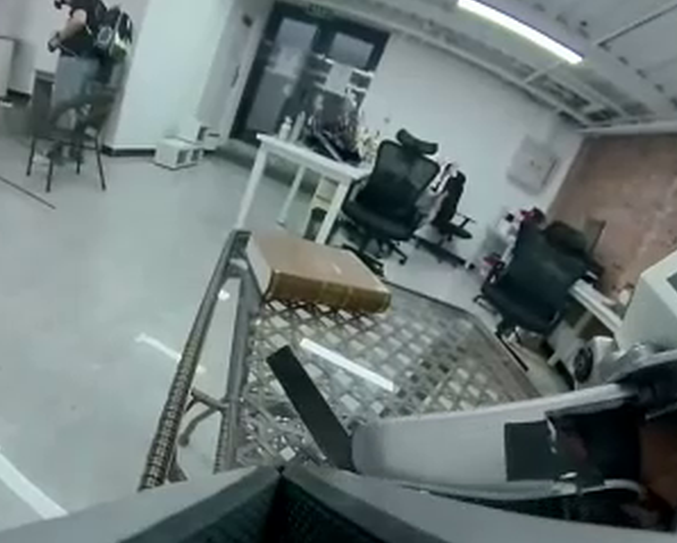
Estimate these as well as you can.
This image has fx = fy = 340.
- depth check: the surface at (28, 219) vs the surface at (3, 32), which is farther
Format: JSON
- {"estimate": "surface at (3, 32)"}
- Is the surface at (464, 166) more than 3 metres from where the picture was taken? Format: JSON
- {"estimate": true}
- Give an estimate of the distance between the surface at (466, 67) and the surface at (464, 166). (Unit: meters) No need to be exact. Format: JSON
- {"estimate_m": 1.4}
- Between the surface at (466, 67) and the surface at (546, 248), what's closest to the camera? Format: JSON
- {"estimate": "surface at (546, 248)"}
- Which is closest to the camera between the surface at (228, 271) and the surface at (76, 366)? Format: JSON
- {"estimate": "surface at (228, 271)"}
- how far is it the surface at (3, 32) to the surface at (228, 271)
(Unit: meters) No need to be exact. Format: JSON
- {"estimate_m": 5.0}
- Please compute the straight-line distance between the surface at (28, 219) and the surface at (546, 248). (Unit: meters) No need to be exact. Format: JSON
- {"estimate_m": 3.5}
